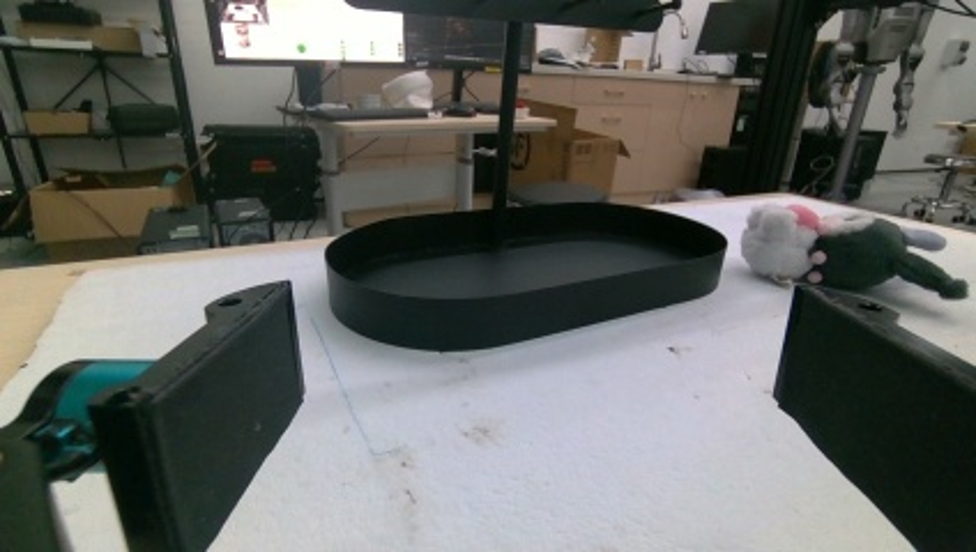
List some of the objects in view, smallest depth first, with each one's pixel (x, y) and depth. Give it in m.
1. white desk: [661, 428], 0.211 m
2. gray plush toy: [852, 251], 0.346 m
3. black computer tower: [166, 228], 1.354 m
4. computer monitor: [305, 35], 1.507 m
5. black computer tower: [240, 221], 1.530 m
6. computer monitor: [438, 42], 1.817 m
7. white desk: [344, 192], 1.840 m
8. cardboard box: [84, 205], 1.977 m
9. cardboard box: [104, 37], 2.200 m
10. cardboard box: [37, 123], 2.210 m
11. cardboard box: [565, 152], 2.322 m
12. black computer tower: [277, 166], 2.564 m
13. cardboard box: [606, 44], 3.042 m
14. black computer tower: [721, 171], 3.172 m
15. wooden cabinet: [666, 123], 3.219 m
16. black computer tower: [813, 171], 3.423 m

